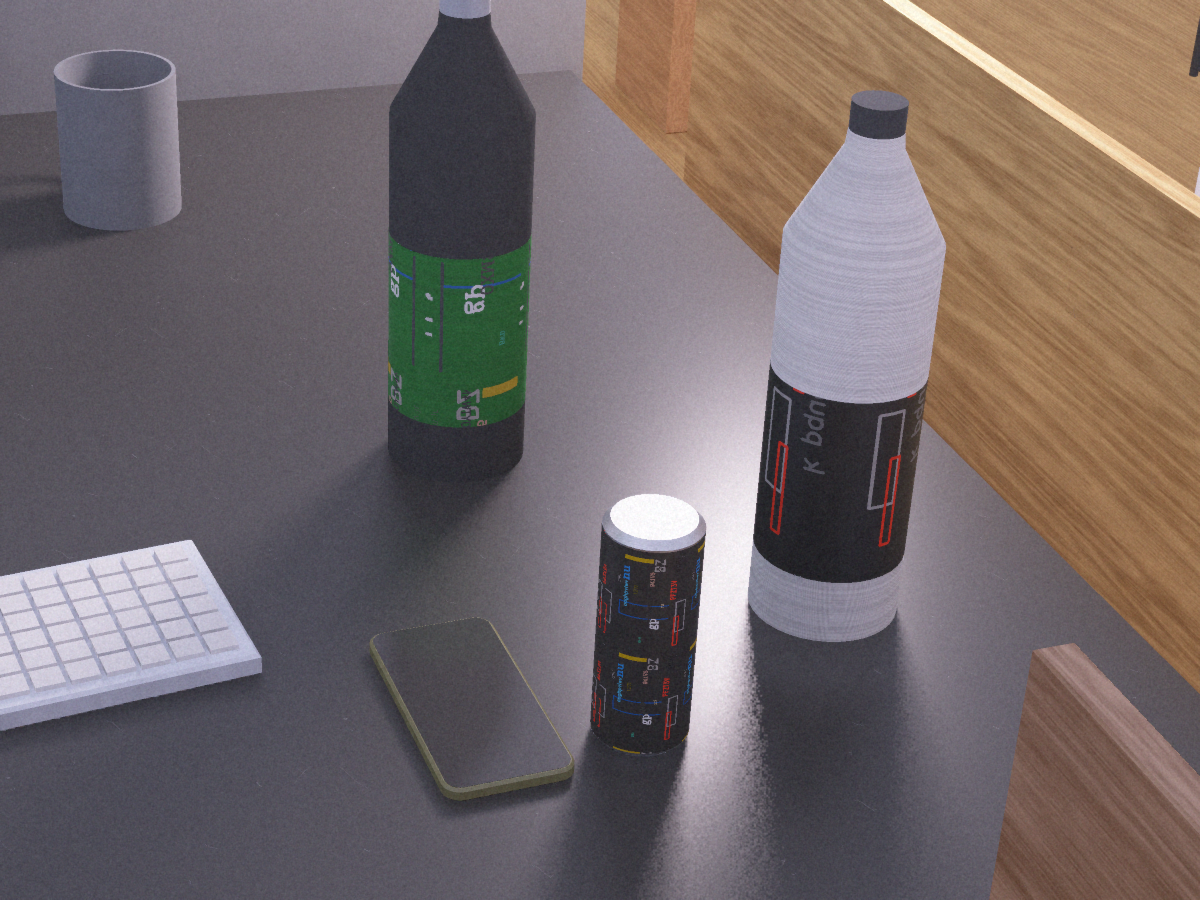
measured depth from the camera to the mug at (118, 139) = 1.7m
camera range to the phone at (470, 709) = 1.2m
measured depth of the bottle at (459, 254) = 1.3m
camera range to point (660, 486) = 1.4m
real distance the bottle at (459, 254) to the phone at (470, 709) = 0.3m
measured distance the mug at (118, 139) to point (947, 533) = 0.7m
